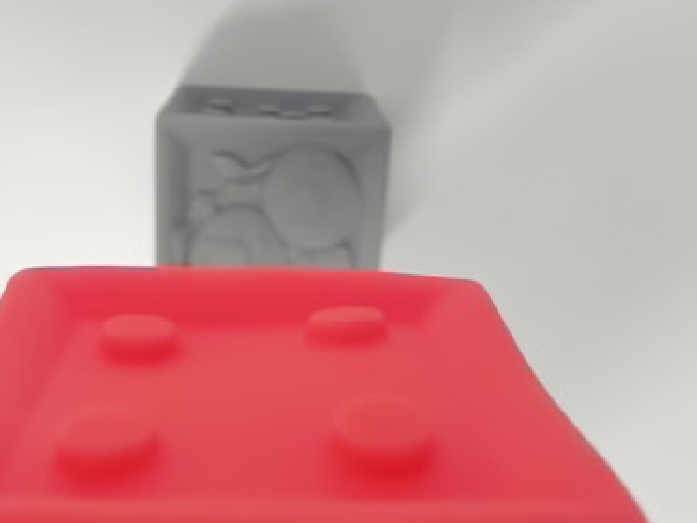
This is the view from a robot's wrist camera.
Q1. Give me the depth of the spot at x=504, y=147. (in millimeters) Digits only.
A1. 268

Q2. Give me the depth of the spot at x=576, y=90. (in millimeters) Digits only.
A2. 265

Q3. Give me the depth of the spot at x=538, y=124. (in millimeters) Digits only.
A3. 267

Q4. Give me the depth of the spot at x=55, y=212. (in millimeters) Digits only.
A4. 264

Q5. Give me the depth of the spot at x=527, y=244. (in millimeters) Digits only.
A5. 277

Q6. Give me the depth of the spot at x=411, y=53. (in millimeters) Digits only.
A6. 259

Q7. Is the spot at x=508, y=77 less than 100 mm out from the lens? (yes/no)
A7. no

